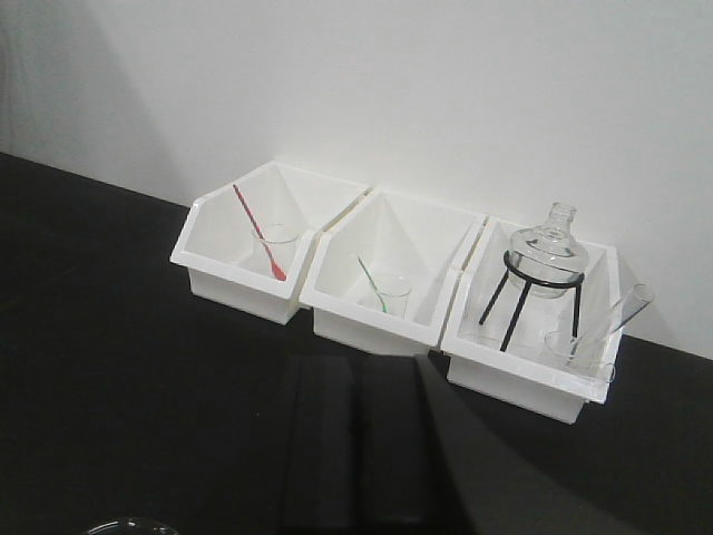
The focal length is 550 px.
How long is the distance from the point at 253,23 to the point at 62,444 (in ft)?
1.751

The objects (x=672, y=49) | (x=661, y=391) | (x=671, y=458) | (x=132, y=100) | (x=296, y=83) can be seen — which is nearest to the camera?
(x=671, y=458)

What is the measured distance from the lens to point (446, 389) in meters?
0.104

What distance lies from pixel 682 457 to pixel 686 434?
0.133 feet

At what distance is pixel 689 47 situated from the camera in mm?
561

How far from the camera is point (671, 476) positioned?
50.1cm

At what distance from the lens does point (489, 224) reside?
68.0 cm

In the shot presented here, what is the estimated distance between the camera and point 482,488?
72 millimetres

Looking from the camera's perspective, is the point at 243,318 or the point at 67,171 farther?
the point at 67,171

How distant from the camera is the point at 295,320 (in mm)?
635

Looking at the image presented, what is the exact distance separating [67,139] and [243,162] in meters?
0.326

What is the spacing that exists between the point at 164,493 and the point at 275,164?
47.0 cm

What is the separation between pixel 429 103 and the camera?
67.4cm

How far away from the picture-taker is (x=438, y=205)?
2.362 feet

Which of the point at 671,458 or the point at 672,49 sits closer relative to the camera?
the point at 671,458

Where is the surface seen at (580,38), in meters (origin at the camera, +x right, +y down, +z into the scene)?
(0.241, -0.229, 0.591)

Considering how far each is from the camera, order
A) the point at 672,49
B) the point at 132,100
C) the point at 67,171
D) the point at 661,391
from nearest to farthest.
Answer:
the point at 672,49 < the point at 661,391 < the point at 132,100 < the point at 67,171

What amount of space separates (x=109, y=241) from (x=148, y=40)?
288mm

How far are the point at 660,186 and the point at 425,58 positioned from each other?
0.306 meters

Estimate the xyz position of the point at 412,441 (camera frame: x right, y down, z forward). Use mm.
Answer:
(9, 31, 91)

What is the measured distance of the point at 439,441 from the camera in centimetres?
8.5

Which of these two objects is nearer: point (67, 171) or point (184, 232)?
point (184, 232)

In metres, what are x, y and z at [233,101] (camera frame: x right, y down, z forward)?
(-0.171, -0.210, 0.769)
